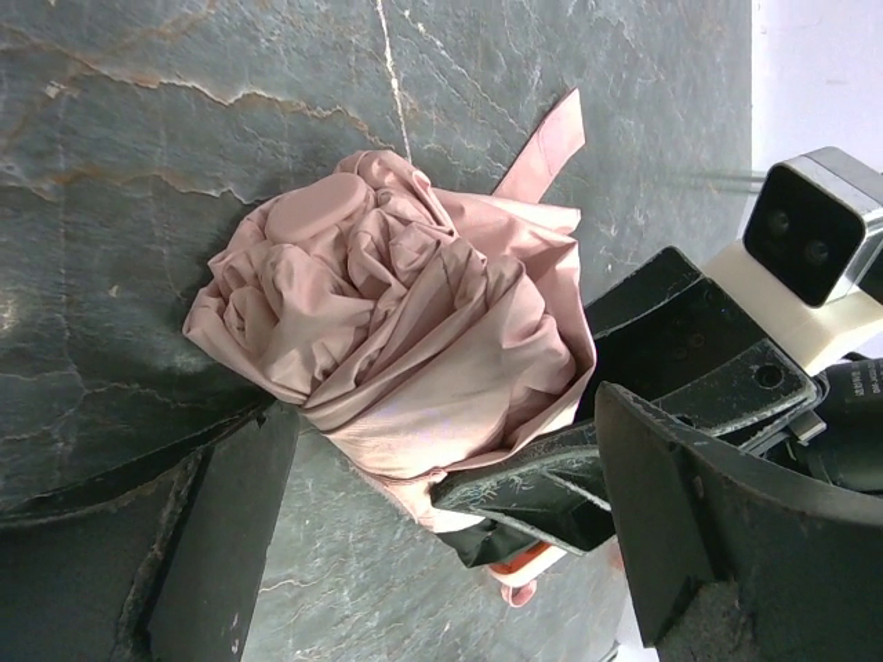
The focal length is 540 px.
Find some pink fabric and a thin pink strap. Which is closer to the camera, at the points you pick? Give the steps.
Pink fabric: at (406, 309), depth: about 11.8 cm
Thin pink strap: at (559, 137), depth: about 24.7 cm
Depths: 11.8 < 24.7
Answer: pink fabric
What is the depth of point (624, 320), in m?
0.203
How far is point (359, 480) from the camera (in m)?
0.187
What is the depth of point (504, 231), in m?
0.149
